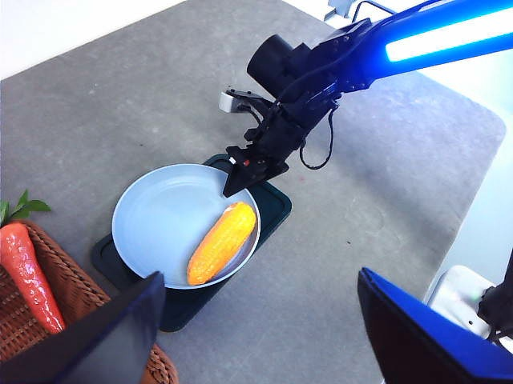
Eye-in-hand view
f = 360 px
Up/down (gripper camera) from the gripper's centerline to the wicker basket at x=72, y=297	down
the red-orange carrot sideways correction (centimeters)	left 26.2
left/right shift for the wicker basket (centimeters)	left 21.9
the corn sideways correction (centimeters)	left 5.3
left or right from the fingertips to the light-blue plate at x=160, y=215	left
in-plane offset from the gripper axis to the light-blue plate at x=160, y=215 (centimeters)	left 15.2; down 15.0
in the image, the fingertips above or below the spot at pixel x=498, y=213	below
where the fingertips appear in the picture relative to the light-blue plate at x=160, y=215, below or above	below
